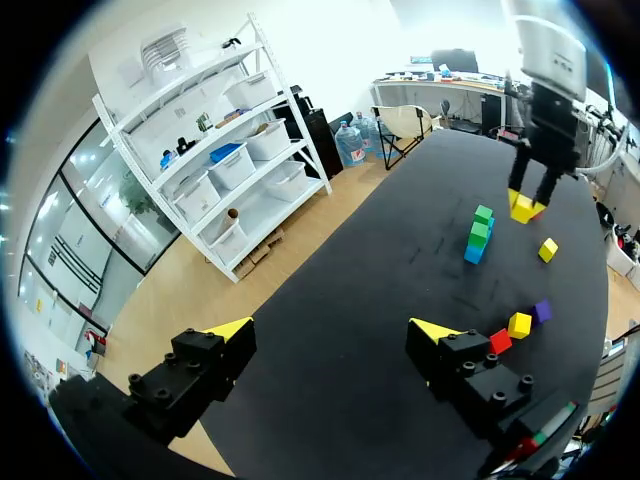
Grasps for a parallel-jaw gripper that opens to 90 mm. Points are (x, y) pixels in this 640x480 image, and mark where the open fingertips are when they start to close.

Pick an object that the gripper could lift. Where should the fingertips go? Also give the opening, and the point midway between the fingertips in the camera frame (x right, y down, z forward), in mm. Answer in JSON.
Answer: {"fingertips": [[463, 239], [489, 248]], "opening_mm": 53, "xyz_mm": [257, -1, 304]}

